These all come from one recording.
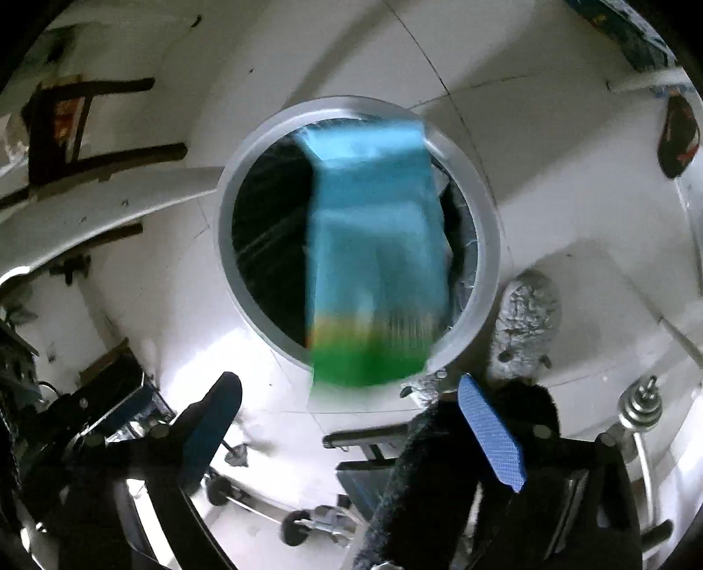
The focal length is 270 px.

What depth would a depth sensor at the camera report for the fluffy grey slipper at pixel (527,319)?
The fluffy grey slipper at pixel (527,319) sits about 0.381 m away.

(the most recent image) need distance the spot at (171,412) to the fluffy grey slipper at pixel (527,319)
They're about 1.998 m apart.

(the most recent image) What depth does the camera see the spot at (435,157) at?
I'd say 0.151 m.

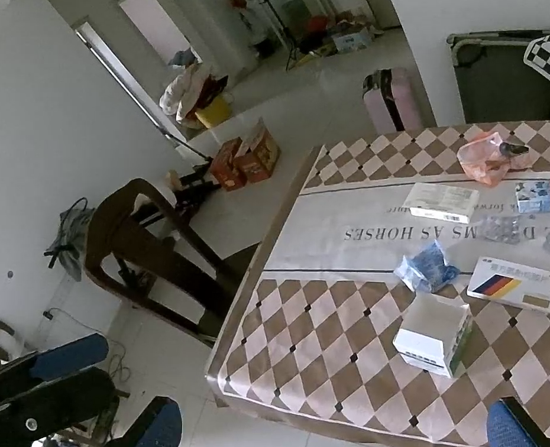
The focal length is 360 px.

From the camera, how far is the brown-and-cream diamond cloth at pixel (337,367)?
Its depth is about 0.571 m.

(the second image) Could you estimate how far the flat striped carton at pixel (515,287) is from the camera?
That's 0.475 m.

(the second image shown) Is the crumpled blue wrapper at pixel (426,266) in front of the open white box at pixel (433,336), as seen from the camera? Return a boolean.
False

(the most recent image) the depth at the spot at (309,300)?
Around 0.705 m.

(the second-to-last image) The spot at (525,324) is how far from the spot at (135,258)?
Just about 1.251 m.

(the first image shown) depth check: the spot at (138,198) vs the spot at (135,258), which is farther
It would be the spot at (135,258).

